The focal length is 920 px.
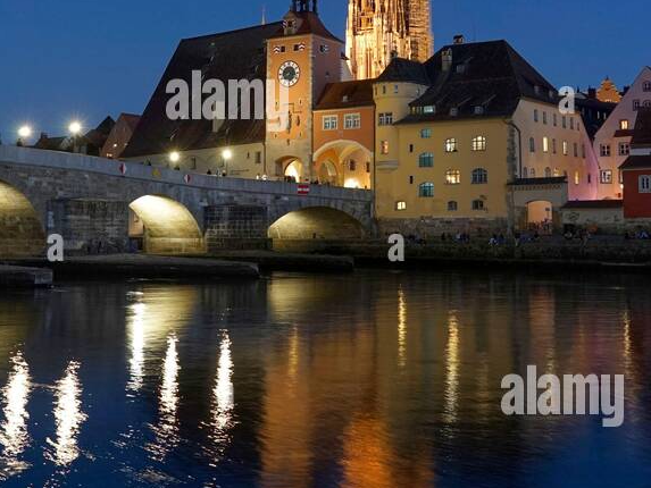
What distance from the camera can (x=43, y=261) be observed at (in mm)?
45307

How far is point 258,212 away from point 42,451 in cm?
5175

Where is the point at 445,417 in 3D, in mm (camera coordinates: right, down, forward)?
(1698, 2466, 13855)

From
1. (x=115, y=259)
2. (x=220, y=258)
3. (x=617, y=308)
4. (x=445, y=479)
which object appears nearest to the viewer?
(x=445, y=479)

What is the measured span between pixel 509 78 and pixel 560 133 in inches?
328

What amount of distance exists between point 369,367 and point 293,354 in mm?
2137

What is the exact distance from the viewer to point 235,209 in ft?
199

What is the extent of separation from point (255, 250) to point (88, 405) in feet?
150

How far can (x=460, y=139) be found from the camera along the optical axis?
7346cm

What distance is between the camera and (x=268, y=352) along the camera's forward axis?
2046 centimetres

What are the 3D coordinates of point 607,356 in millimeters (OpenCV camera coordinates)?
(5944, 2354, 20752)

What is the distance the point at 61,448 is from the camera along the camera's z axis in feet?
36.9

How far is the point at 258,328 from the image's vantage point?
25225 mm

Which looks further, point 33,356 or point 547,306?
point 547,306

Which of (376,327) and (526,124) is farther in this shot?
(526,124)

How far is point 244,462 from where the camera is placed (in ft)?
35.7

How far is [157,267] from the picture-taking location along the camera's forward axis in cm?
4396

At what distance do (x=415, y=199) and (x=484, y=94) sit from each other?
32.9 ft

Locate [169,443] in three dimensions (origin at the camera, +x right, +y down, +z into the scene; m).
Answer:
(-1.98, 2.50, 11.76)

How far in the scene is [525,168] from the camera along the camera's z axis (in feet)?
237

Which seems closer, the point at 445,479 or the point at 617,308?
the point at 445,479

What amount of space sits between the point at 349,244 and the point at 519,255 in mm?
13963

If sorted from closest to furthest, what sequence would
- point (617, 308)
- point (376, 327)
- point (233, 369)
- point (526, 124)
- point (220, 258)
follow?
point (233, 369) → point (376, 327) → point (617, 308) → point (220, 258) → point (526, 124)
